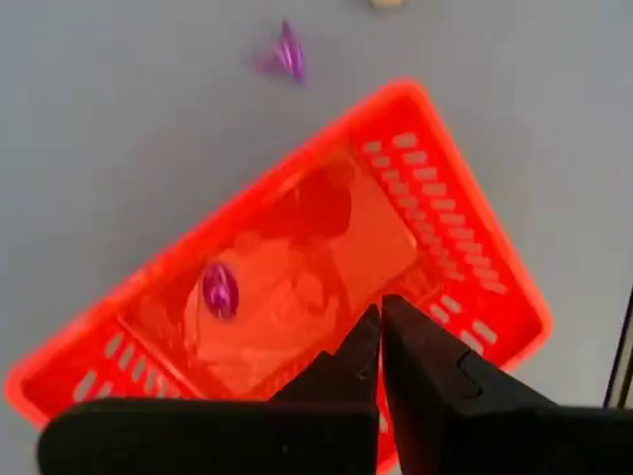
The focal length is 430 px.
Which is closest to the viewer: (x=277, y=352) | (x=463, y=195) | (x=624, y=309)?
(x=463, y=195)

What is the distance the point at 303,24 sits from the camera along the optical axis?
170mm

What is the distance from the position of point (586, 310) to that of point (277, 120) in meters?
0.197

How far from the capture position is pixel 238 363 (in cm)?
18.4

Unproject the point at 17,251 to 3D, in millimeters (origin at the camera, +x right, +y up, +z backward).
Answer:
(-116, -5, -168)

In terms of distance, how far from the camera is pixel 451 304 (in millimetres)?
180

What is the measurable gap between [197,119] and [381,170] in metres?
0.077

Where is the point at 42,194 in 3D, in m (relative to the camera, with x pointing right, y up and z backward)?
(-0.105, 0.016, -0.165)

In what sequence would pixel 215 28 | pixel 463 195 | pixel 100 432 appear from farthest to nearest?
pixel 215 28
pixel 463 195
pixel 100 432

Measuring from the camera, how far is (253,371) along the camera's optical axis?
0.186 meters

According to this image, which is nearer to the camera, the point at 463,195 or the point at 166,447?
the point at 166,447

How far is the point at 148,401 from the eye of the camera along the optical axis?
1.39 inches

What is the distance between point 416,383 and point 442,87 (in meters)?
0.152

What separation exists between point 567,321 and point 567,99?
0.118 metres

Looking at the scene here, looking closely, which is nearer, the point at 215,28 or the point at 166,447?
the point at 166,447

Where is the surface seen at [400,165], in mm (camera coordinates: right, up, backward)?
(32, 27, -162)

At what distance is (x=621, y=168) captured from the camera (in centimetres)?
21.6

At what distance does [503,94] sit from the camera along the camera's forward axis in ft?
0.636

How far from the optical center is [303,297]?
186mm

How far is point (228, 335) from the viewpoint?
0.596ft

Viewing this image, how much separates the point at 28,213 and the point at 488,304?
0.181 metres

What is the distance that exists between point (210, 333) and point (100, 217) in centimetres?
6.4

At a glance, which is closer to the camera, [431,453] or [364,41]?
[431,453]
